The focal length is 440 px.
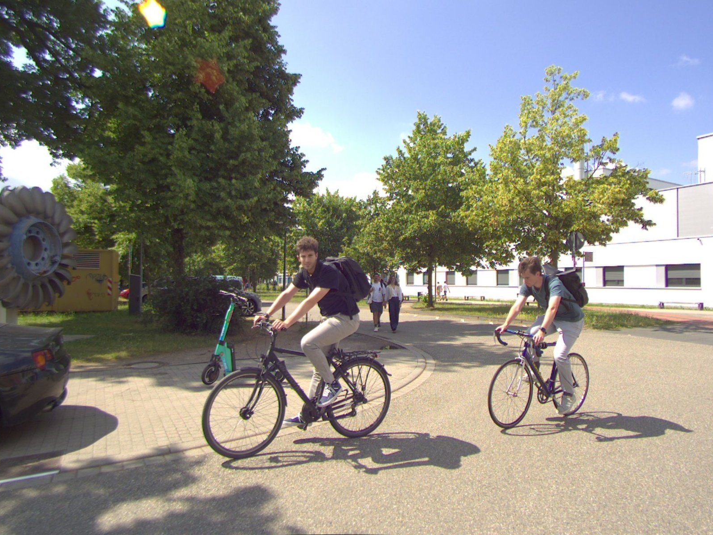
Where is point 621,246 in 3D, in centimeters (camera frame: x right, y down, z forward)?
(1948, -150, 3317)

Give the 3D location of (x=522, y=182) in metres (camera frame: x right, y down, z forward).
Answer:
(5.82, -2.87, 15.71)

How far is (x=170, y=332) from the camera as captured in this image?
33.8ft

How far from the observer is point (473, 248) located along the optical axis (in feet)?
68.9

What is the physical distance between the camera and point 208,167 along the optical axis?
1112 centimetres

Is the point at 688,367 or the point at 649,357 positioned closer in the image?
the point at 688,367

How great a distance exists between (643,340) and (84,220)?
29.7 metres

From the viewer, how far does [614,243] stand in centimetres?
3360

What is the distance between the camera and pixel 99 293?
1796cm

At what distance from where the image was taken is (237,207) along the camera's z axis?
1041 centimetres

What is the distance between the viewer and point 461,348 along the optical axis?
9.48 m

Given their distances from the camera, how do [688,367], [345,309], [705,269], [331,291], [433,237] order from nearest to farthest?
[331,291] → [345,309] → [688,367] → [433,237] → [705,269]

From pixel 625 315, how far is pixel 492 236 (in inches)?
212

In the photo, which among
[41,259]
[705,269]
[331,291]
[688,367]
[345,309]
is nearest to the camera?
[331,291]

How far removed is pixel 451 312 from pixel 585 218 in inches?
257

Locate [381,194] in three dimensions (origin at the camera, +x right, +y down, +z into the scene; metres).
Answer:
(1.38, -3.93, 24.56)

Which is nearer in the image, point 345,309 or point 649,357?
point 345,309

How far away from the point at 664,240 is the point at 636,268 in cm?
264

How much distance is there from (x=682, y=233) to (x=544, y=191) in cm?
2054

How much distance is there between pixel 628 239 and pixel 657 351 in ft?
90.2

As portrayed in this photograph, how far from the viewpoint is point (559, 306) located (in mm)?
4575

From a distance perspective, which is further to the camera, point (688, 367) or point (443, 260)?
point (443, 260)

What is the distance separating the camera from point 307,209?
31.9 metres
